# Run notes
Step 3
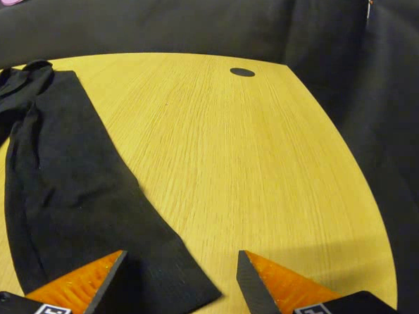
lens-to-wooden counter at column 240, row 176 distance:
23.8 centimetres
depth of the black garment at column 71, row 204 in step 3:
18.2 centimetres
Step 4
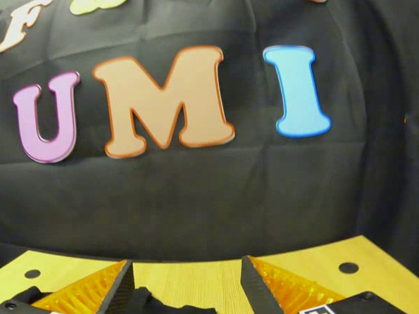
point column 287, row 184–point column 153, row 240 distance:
41.6 centimetres
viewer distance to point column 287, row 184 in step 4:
60.8 centimetres
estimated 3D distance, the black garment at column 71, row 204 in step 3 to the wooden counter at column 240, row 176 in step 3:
17.0 centimetres
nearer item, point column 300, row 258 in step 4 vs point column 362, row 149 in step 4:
point column 300, row 258 in step 4
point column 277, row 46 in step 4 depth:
59.5 centimetres
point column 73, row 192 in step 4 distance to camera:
59.6 centimetres
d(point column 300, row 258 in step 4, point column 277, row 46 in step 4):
66.3 centimetres
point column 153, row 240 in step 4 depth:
60.6 centimetres
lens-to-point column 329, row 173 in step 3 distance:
26.4 centimetres
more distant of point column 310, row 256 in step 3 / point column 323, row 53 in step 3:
point column 323, row 53 in step 3
